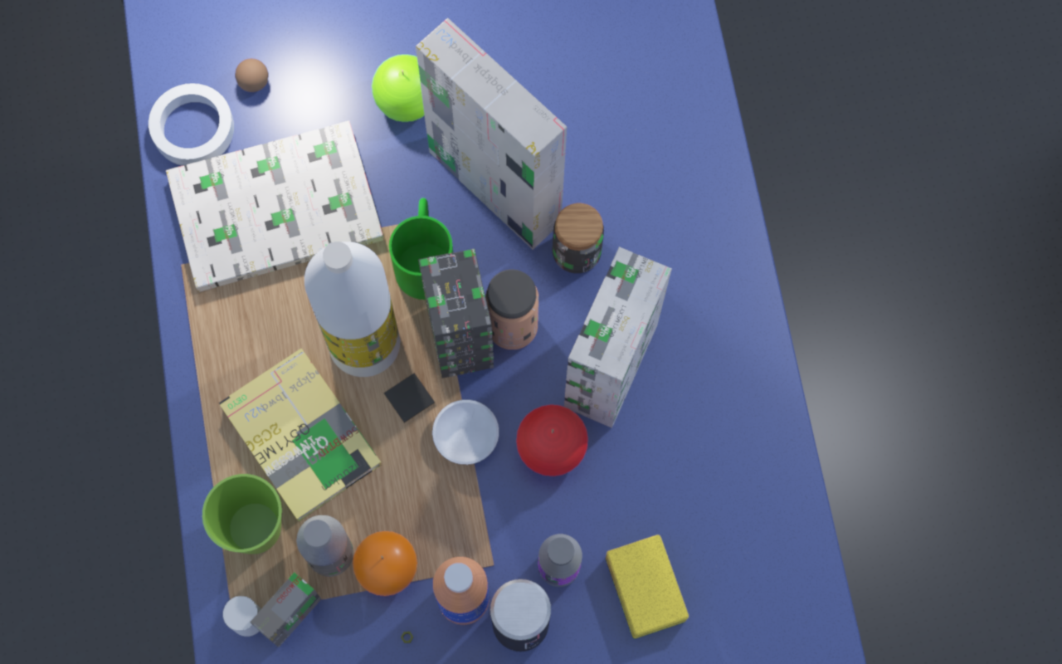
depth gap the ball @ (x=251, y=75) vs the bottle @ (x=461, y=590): 0.32 metres
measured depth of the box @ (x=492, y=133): 1.83 metres
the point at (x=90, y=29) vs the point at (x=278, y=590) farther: the point at (x=90, y=29)
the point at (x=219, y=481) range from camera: 1.96 metres
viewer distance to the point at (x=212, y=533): 1.86 metres
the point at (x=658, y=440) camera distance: 1.98 metres
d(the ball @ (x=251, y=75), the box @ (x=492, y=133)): 0.41 metres
